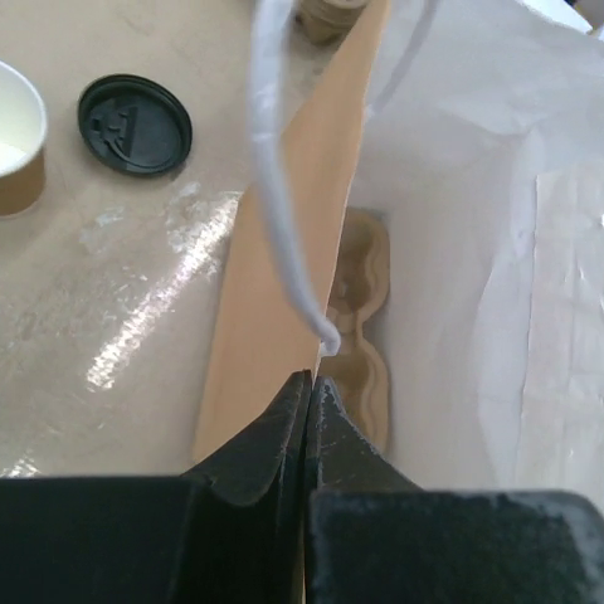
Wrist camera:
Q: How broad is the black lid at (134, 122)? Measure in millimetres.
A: The estimated width of the black lid at (134, 122) is 89 millimeters.
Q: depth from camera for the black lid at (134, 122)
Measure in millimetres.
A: The black lid at (134, 122) is at a depth of 420 millimeters.
